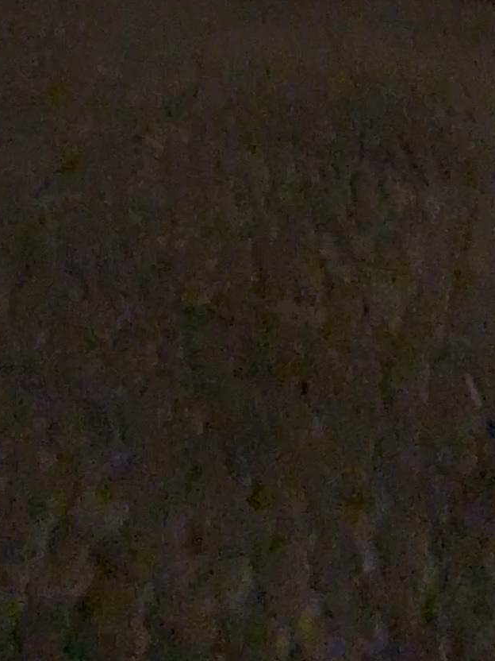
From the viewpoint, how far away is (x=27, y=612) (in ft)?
6.22

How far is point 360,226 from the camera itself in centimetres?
396

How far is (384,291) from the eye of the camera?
11.2 feet

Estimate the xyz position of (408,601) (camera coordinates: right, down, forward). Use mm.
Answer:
(253, 422, 2085)

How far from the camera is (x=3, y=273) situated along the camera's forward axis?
3.12 meters

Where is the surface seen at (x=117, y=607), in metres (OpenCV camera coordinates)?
(-0.20, 0.41, 1.95)

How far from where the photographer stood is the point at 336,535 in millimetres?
2233

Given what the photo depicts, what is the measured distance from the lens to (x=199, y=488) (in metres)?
2.31

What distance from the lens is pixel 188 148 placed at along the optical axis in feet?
14.7

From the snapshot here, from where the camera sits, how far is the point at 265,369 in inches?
112

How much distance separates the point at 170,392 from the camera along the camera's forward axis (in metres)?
2.65
